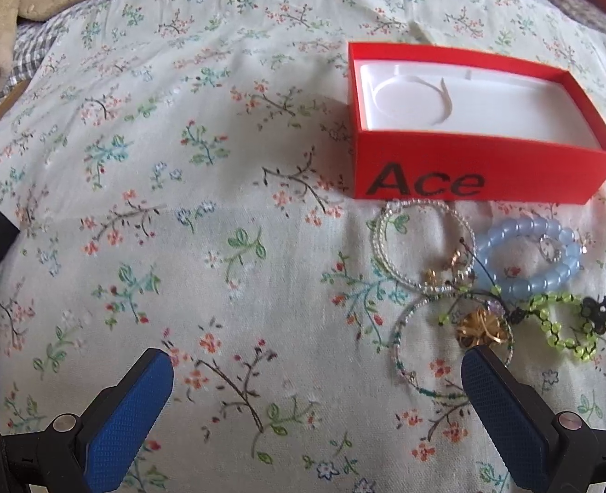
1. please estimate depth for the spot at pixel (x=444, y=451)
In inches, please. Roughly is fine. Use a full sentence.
From the viewpoint of this photo, the spot at pixel (x=444, y=451) is 5 inches away.
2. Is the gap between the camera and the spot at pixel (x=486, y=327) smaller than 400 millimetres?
Yes
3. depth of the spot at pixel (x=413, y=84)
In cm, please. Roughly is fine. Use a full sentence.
The spot at pixel (x=413, y=84) lies at roughly 20 centimetres from the camera.
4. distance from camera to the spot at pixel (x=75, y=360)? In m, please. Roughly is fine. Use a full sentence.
The spot at pixel (x=75, y=360) has a depth from the camera of 0.15 metres.
